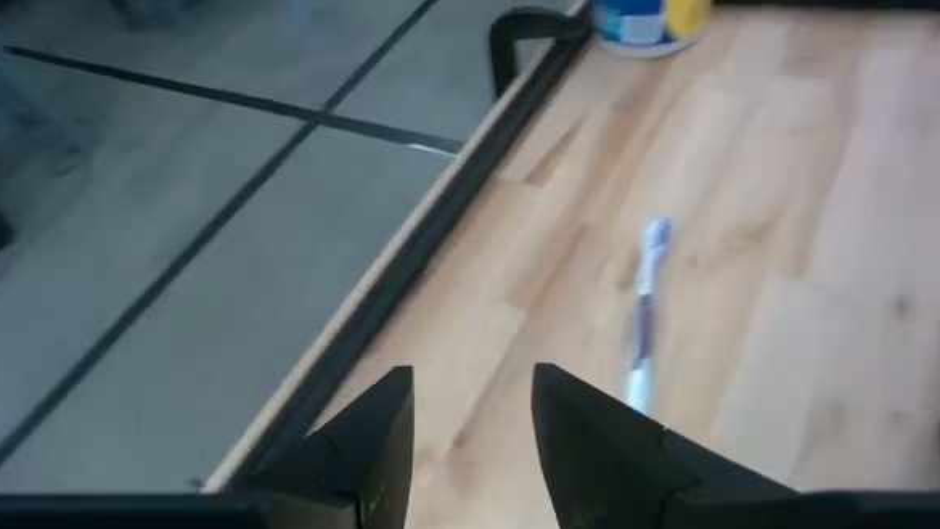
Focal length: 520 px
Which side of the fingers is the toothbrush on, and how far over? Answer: 15.8 centimeters to the right
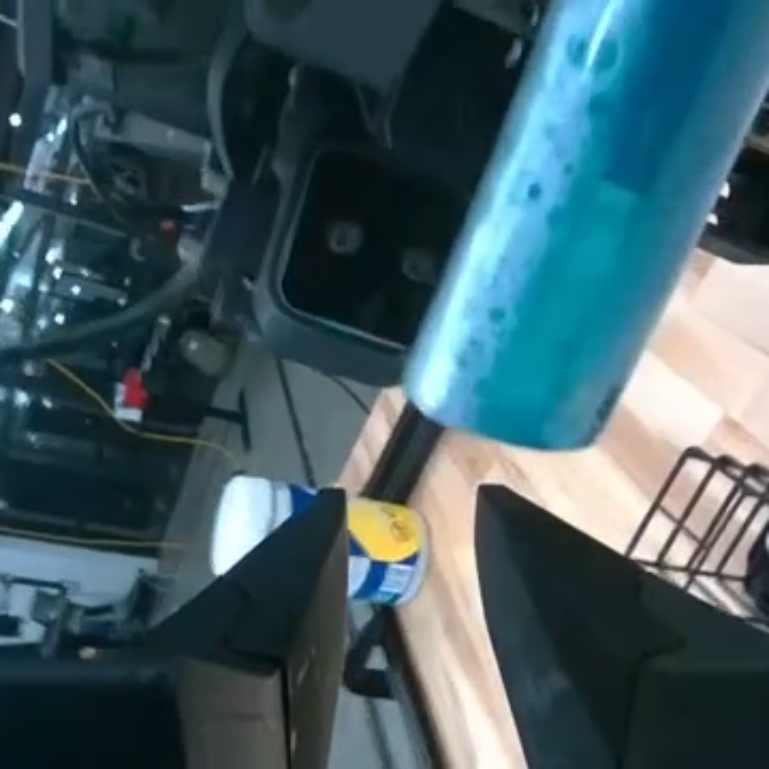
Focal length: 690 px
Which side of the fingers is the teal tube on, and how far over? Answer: 1.8 centimeters to the right
